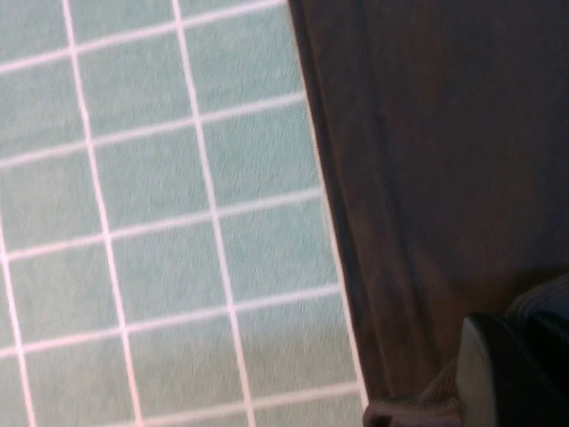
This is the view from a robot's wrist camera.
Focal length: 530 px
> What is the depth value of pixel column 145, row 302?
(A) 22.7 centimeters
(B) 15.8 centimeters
A
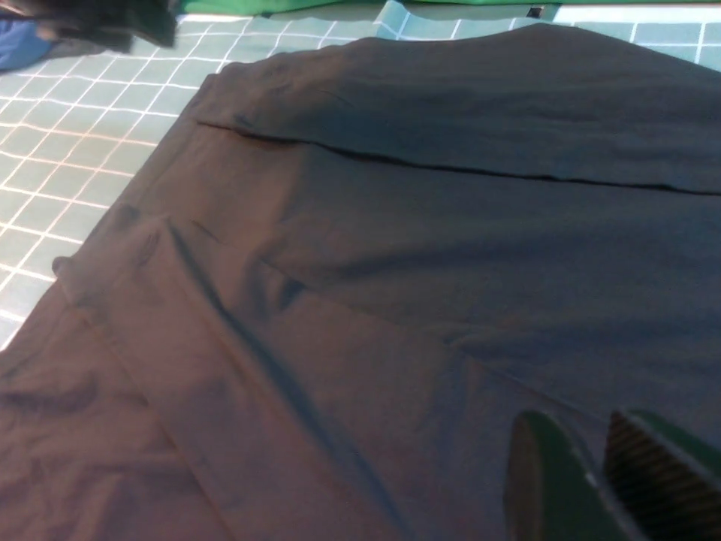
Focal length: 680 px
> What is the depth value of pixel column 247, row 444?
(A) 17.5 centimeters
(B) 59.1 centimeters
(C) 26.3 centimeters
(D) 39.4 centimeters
D
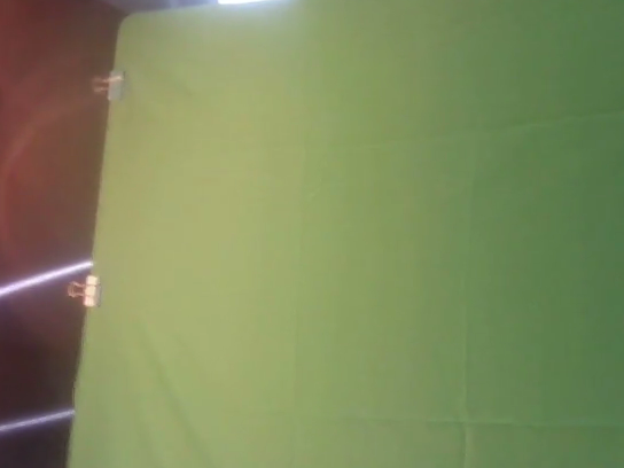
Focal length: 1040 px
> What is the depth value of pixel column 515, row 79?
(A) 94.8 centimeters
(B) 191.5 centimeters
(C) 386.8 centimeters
A
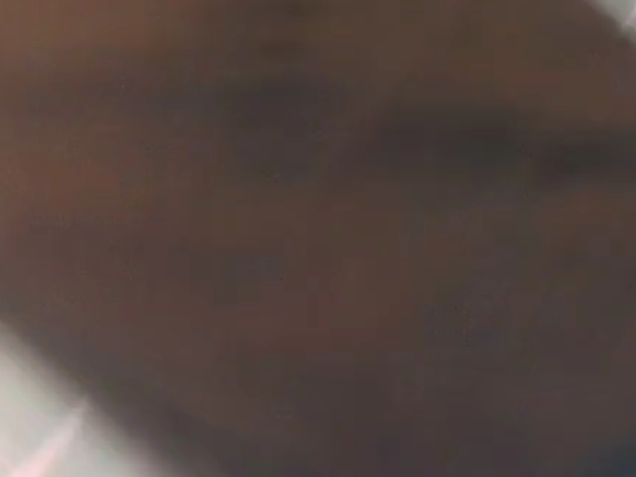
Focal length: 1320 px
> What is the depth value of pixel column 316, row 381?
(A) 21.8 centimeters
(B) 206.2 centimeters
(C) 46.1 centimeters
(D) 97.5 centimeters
C
